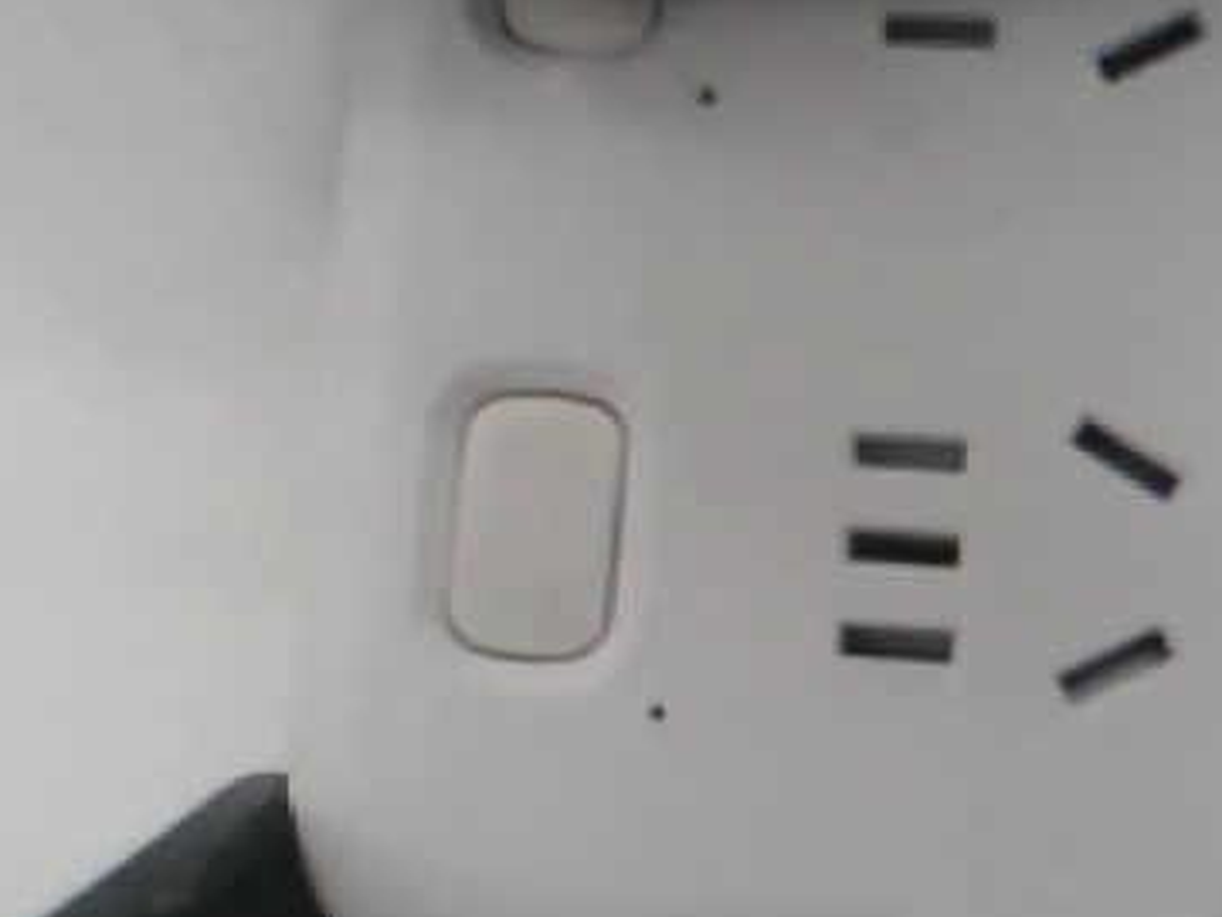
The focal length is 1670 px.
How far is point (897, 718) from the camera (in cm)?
10.9
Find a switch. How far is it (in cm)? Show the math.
Location: (544, 453)
Endpoints: (524, 660), (548, 397)
Apparent size = sqrt((548 - 524)**2 + (660 - 397)**2) = 264 px
Real size ~ 1.8 cm
Distance from the camera = focal length * real size / apparent size = 1670 * 1.8 / 264 = 11.4 cm
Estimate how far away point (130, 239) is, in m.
0.146
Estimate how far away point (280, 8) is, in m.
0.147
